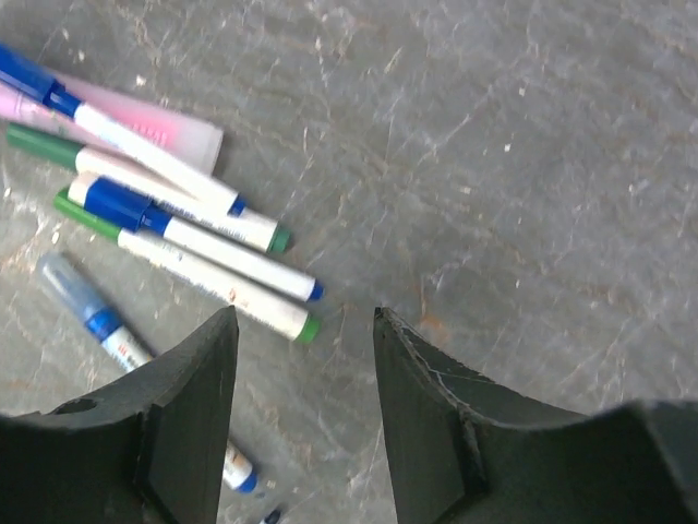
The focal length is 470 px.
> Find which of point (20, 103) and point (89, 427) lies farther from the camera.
point (20, 103)
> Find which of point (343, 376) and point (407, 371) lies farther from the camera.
point (343, 376)
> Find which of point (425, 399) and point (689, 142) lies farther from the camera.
point (689, 142)
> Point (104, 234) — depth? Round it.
19 centimetres
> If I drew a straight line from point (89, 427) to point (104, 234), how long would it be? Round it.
16 centimetres
